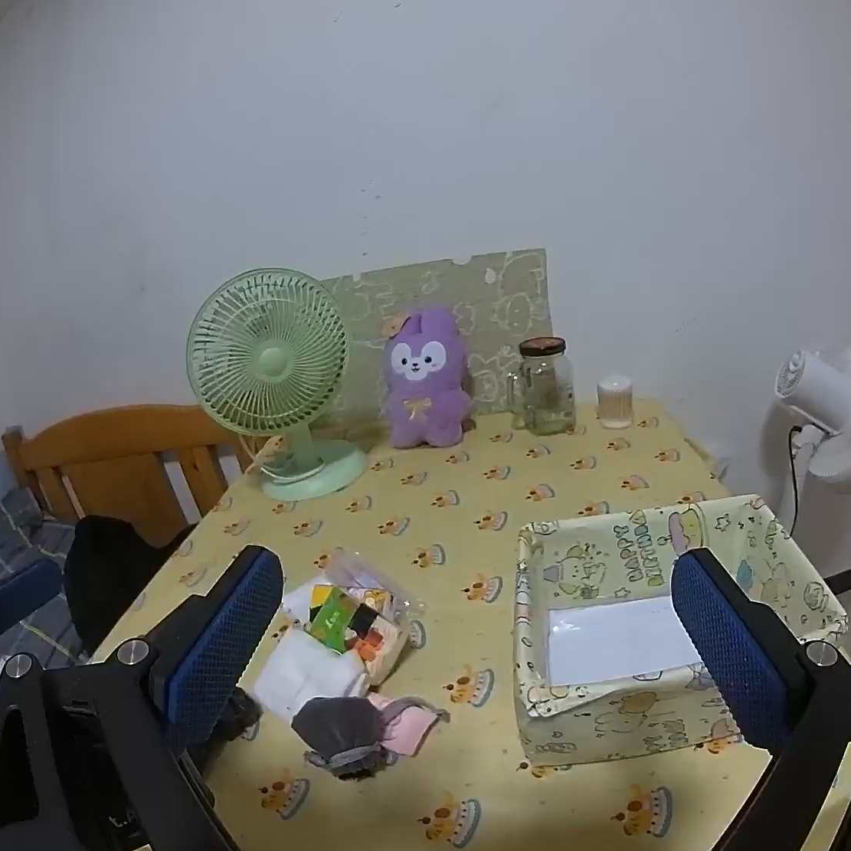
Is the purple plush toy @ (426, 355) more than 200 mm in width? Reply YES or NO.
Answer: NO
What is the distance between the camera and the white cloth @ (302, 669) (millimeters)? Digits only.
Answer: 304
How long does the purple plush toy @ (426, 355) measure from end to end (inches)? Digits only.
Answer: 8.8
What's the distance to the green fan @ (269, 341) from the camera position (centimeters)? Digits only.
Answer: 52.9
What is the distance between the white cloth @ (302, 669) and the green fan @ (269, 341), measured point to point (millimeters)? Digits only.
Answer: 380
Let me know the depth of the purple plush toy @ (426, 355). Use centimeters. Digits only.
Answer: 73.9
